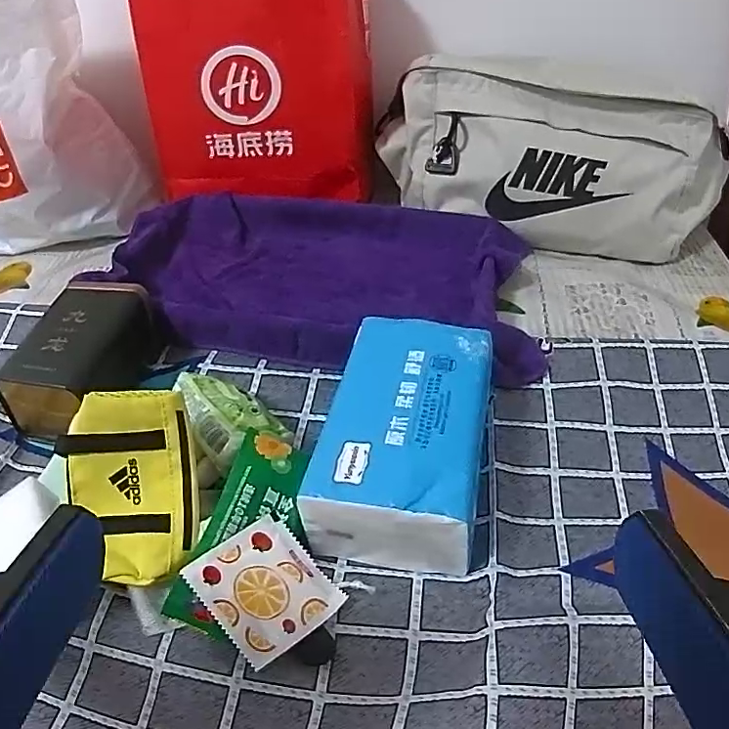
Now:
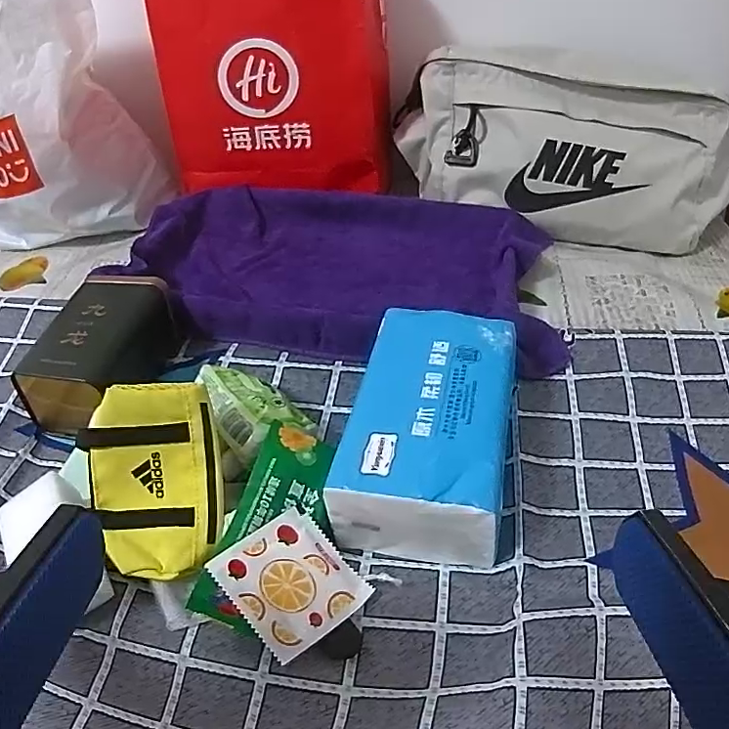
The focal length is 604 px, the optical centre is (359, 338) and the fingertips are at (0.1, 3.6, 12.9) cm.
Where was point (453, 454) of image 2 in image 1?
[427, 463]
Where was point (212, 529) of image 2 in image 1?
[187, 535]
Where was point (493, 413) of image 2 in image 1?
[467, 422]
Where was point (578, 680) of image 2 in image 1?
[551, 688]
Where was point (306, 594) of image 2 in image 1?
[280, 601]
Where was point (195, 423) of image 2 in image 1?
[171, 431]
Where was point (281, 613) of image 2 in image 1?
[255, 619]
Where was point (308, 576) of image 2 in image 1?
[281, 582]
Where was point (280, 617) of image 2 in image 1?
[254, 623]
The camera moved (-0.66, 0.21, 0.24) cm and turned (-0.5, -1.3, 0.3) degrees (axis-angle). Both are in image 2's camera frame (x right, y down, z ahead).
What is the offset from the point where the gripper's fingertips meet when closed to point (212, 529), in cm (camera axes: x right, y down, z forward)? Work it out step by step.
Match in image 1: (187, 535)
Lens distortion: too large to triangulate
Estimated depth ≈ 30.5 cm
Right of the camera ≈ -7.9 cm
Down from the camera ≈ 10.2 cm
Offset = (right, down, depth) − fingertips = (-7.9, 10.2, 30.5) − (0.1, 3.6, 12.9) = (-8.0, 6.6, 17.6) cm
Between the fingers? no
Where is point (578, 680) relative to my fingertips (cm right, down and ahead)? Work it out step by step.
Match in image 1: (551, 688)
Lens distortion: too large to triangulate
Estimated depth ≈ 23.7 cm
Right of the camera ≈ 10.3 cm
Down from the camera ≈ 16.1 cm
Offset = (right, down, depth) − fingertips = (10.3, 16.1, 23.7) − (0.1, 3.6, 12.9) = (10.2, 12.5, 10.8) cm
Between the fingers? no
